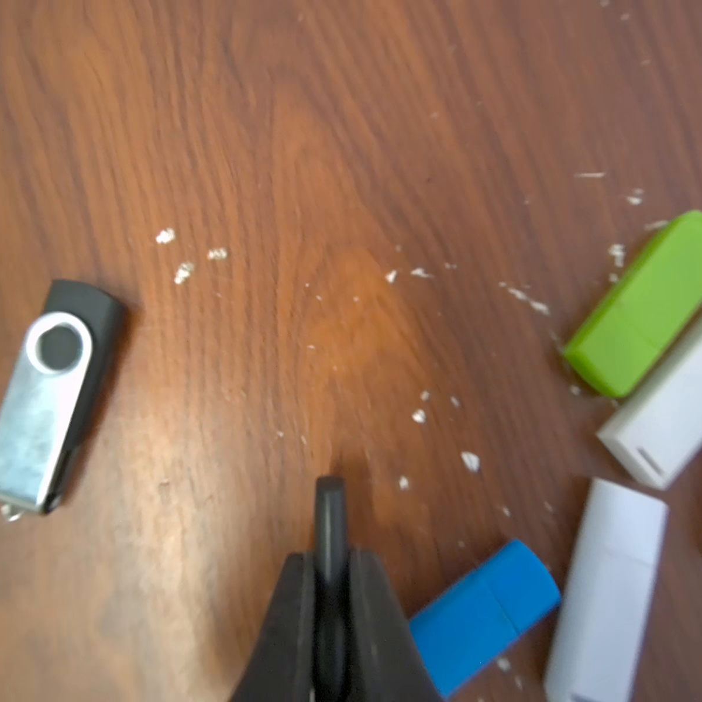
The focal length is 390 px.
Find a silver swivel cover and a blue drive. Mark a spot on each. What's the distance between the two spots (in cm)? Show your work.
Silver swivel cover: pixel (50, 395), depth ≈ 9.8 cm
Blue drive: pixel (482, 613), depth ≈ 9.8 cm
Difference in the image plane ≈ 11.9 cm
Depth difference = 9.8 - 9.8 = 0.0 cm
Total distance = √(difference in the image plane² + depth difference²) = √(11.9² + 0.0²) = 11.9 cm
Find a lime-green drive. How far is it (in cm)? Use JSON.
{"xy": [647, 304], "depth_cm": 11.1}
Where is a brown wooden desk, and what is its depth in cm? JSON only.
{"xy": [282, 181], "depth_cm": 11.7}
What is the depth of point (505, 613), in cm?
9.9
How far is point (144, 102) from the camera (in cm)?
11.8
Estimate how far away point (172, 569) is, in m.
0.103
